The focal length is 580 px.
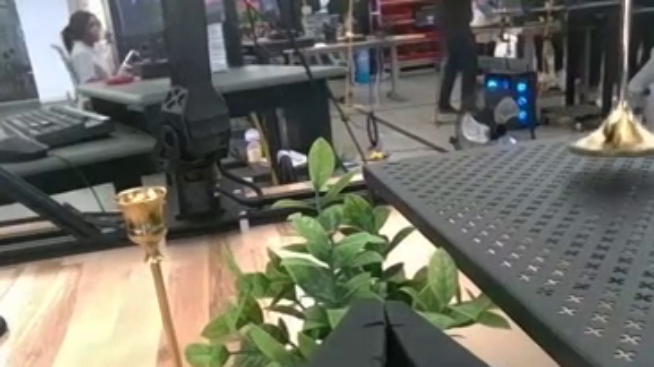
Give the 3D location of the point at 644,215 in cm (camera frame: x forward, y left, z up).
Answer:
(29.4, -16.0, -1.7)

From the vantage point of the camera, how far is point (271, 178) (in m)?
0.867

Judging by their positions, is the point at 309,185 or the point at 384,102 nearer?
the point at 309,185

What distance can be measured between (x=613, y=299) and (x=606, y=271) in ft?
0.086

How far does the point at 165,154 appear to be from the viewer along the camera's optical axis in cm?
72.1

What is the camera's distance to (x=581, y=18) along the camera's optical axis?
13.930 feet

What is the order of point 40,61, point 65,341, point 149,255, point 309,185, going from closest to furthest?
1. point 149,255
2. point 65,341
3. point 309,185
4. point 40,61

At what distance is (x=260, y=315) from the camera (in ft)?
1.031

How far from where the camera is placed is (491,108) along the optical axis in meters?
3.766

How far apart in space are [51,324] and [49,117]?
79.2cm

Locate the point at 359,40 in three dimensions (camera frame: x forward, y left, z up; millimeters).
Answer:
(4456, -239, 1062)

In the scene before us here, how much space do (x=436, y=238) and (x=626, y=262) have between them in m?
0.092

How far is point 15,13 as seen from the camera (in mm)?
3700

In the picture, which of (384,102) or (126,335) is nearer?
(126,335)

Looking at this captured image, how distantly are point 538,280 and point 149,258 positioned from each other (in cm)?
23.0

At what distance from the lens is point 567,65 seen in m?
4.384

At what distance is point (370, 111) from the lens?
4799mm

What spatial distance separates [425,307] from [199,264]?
16.26 inches

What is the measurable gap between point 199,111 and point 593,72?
4263 millimetres

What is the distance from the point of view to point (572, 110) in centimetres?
447.5

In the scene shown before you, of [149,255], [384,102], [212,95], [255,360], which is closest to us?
[255,360]

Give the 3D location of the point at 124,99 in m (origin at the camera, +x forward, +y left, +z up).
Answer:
(1.106, 0.380, 0.156)
